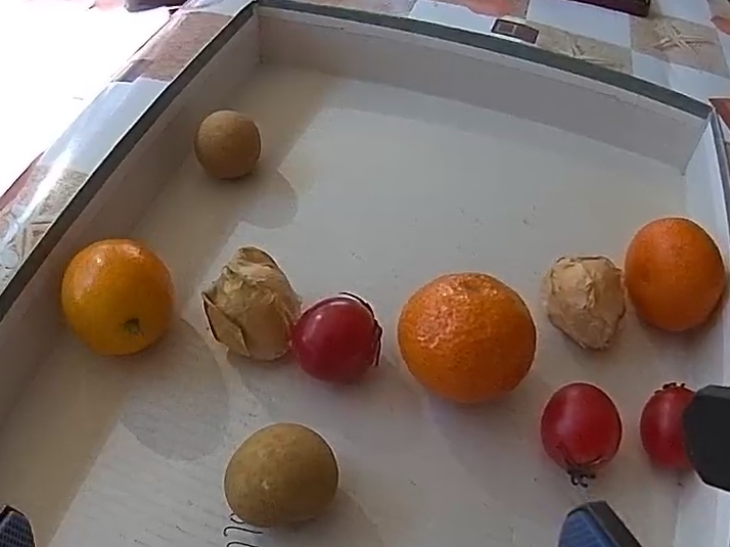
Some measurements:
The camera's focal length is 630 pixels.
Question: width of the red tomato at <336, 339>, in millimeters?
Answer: Around 25 mm

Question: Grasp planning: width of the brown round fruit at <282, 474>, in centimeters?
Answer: Around 2.8 cm

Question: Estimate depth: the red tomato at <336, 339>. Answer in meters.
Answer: Around 0.169 m

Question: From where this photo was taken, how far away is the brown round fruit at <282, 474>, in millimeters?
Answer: Around 145 mm

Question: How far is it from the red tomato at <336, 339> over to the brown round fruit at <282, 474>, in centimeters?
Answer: Around 4.2 cm

